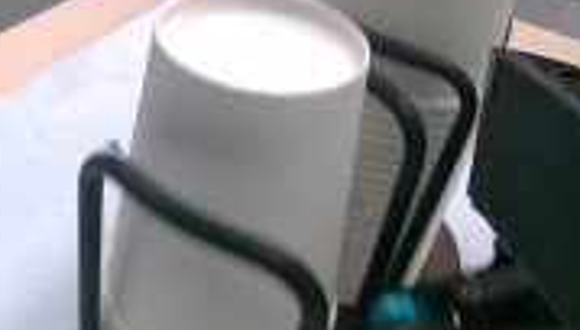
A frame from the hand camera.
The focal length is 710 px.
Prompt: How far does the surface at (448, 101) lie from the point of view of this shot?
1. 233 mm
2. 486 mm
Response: 1. 233 mm

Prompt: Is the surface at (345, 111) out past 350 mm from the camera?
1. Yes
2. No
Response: 2. No

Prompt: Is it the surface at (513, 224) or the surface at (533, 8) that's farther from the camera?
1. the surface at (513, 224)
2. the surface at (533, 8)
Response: 2. the surface at (533, 8)

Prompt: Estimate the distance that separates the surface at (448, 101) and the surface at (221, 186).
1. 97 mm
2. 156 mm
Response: 1. 97 mm

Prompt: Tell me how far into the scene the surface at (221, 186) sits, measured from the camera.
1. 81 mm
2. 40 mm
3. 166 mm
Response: 3. 166 mm

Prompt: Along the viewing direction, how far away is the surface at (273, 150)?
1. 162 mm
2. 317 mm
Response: 1. 162 mm

